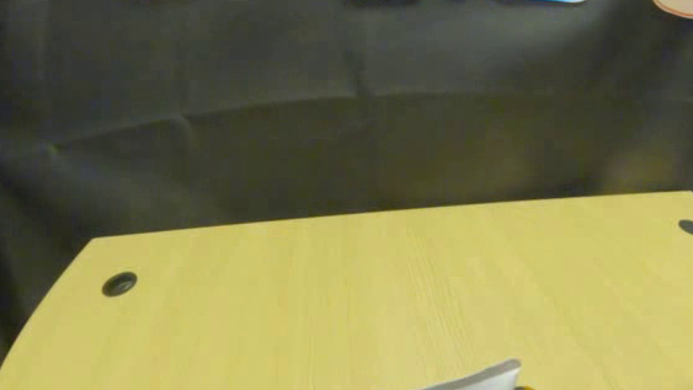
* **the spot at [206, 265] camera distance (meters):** 0.559
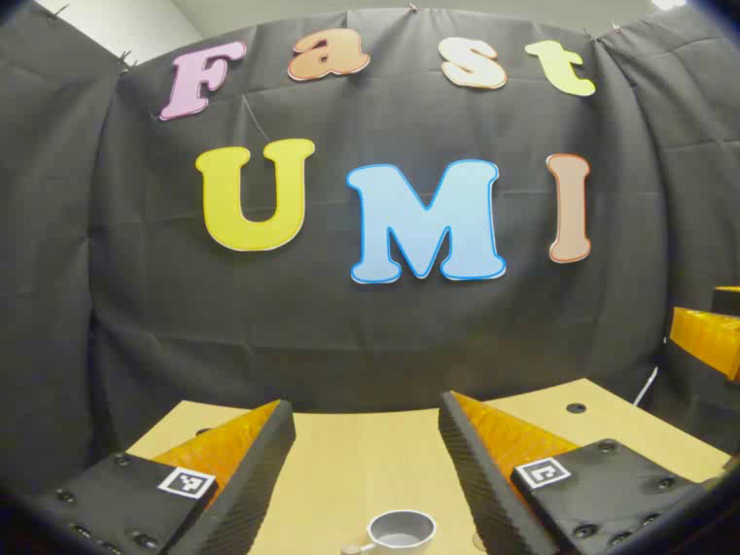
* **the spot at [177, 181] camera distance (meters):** 0.586
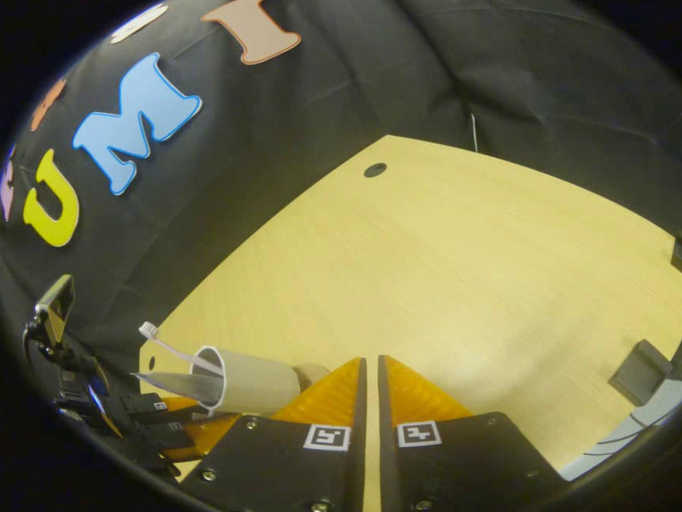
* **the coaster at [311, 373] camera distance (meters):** 0.276
